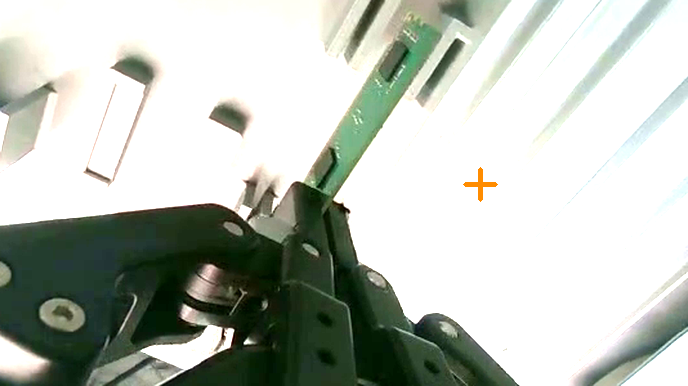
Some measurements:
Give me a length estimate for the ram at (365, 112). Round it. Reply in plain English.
Maybe 2 inches.
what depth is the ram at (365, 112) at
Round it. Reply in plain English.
6 inches.
